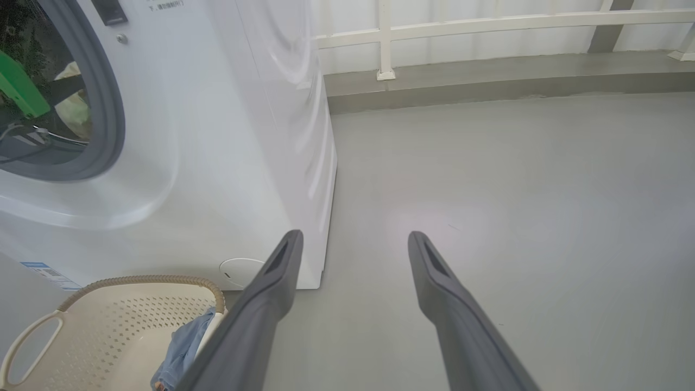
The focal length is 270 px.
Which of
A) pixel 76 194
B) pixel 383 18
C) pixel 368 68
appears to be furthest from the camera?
pixel 368 68

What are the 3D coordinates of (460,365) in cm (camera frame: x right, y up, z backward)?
(2.8, -3.7, -6.5)

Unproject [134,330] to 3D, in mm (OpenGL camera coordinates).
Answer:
(-406, -220, -499)

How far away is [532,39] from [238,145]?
1.347 m

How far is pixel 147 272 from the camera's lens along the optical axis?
48.8cm

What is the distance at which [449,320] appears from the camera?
0.072 metres

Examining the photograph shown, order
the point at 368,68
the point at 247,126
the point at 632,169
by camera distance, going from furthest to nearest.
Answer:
the point at 368,68 > the point at 632,169 > the point at 247,126

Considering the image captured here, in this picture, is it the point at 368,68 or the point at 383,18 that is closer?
the point at 383,18

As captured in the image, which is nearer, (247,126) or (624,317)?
(247,126)

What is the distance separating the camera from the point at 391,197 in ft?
2.290

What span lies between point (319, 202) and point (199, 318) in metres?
0.293

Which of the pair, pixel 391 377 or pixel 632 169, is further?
pixel 632 169

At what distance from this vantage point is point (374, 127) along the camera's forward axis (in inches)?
38.65

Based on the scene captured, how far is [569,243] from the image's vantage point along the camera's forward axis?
522mm

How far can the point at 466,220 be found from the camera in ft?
1.987

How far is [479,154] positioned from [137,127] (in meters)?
0.789

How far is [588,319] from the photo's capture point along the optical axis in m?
0.417

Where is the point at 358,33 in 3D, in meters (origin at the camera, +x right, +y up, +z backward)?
(0.043, 0.691, -1.006)

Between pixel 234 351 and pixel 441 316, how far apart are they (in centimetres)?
5.5

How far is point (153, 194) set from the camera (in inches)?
14.35

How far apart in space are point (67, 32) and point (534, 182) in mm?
850

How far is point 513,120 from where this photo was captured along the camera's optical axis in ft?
2.900

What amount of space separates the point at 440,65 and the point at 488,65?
19.2cm
